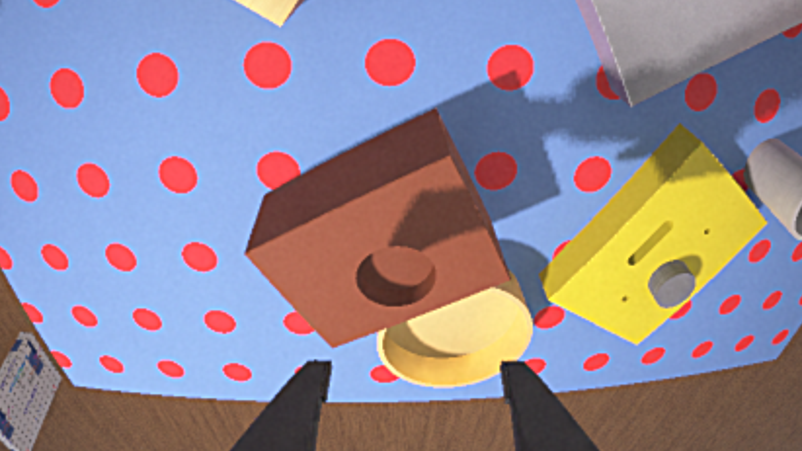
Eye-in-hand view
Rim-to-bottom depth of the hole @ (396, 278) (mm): 10 mm
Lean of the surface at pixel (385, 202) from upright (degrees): 90°
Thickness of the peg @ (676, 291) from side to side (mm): 25 mm
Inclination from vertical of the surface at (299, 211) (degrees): 0°
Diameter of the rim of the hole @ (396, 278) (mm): 32 mm
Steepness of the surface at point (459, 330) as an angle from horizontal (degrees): 0°
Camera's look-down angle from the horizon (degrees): 54°
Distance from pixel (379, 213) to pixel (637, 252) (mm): 143 mm
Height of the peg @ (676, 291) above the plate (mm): 11 mm
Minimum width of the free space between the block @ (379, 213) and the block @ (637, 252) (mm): 46 mm
